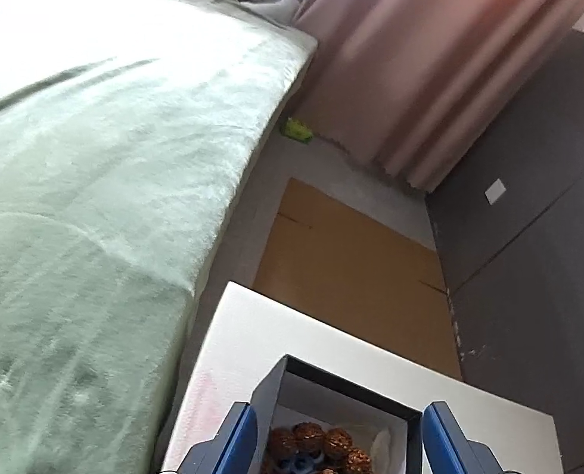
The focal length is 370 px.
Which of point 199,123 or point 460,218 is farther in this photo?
point 460,218

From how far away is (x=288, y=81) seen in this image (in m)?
0.783

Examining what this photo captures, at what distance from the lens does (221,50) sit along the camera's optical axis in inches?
29.24

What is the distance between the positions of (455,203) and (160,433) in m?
1.508

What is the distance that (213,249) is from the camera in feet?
1.169

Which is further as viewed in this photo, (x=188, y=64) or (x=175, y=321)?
(x=188, y=64)

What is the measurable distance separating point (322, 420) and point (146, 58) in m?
0.631

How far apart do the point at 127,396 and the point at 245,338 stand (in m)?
0.100

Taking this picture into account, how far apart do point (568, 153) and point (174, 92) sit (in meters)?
1.127

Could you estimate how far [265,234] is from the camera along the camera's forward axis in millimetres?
1068

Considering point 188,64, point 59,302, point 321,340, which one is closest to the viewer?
point 59,302

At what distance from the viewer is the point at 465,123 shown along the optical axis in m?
1.406

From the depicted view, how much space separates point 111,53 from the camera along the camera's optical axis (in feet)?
1.758

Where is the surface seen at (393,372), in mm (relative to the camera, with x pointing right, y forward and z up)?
(90, 304, -120)

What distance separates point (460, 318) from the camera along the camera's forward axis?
1.122 meters

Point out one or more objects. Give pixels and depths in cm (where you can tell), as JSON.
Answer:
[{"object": "white table", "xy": [519, 441], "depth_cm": 30.1}, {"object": "green bed cover", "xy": [25, 197]}]

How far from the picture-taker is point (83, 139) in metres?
0.351

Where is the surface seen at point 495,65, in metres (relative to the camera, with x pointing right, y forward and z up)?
(0.791, 1.239, 0.761)
